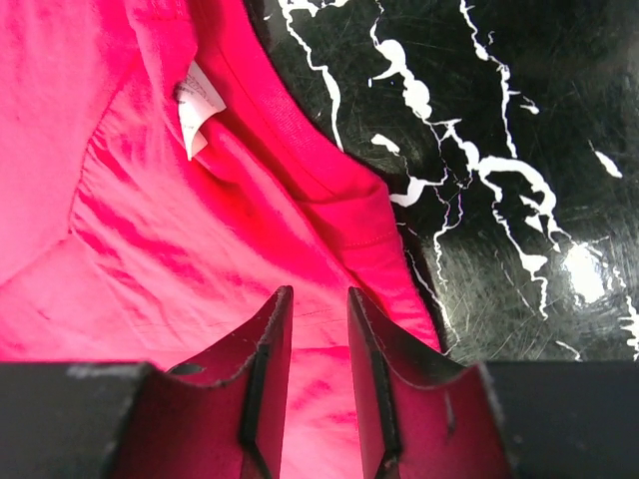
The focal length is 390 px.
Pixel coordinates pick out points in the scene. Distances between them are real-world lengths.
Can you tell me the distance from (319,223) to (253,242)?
3.8 centimetres

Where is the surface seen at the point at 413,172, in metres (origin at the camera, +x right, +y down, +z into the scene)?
(0.033, -0.026, 0.144)

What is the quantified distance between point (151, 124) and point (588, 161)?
0.178m

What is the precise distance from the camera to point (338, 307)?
18.3 centimetres

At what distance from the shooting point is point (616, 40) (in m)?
0.102

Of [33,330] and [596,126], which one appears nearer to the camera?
[596,126]

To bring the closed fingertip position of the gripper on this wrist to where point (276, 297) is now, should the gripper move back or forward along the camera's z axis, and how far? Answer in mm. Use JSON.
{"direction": "back", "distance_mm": 18}

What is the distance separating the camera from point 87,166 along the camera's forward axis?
0.737ft

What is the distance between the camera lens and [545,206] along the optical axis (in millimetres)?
128

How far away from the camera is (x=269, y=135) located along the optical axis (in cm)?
16.0

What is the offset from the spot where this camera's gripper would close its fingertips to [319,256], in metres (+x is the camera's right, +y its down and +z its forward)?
(0.000, -0.014, 0.022)

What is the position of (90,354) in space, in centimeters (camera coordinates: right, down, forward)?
(-21.8, 10.4, 36.2)

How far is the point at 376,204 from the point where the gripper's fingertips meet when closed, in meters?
0.042

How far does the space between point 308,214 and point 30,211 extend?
24.3 centimetres

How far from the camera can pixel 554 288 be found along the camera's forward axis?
14.0 centimetres

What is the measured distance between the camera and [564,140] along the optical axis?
118 mm

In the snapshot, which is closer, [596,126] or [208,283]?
[596,126]

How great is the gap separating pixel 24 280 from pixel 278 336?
1.209 feet

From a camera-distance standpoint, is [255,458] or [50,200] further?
[50,200]

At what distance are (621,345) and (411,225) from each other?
0.085 meters

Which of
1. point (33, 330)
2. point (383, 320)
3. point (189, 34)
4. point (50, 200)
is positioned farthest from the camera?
point (33, 330)

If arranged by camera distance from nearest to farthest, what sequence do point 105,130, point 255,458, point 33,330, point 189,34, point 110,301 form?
1. point 255,458
2. point 189,34
3. point 105,130
4. point 110,301
5. point 33,330

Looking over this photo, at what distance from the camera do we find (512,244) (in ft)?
0.457

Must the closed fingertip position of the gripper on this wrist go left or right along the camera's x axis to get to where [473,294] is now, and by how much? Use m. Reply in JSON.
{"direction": "right", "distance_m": 0.062}

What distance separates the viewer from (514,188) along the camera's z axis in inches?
5.13

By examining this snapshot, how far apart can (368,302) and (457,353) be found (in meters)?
0.071

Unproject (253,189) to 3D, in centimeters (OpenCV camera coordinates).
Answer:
(-3.1, -2.4, 17.2)
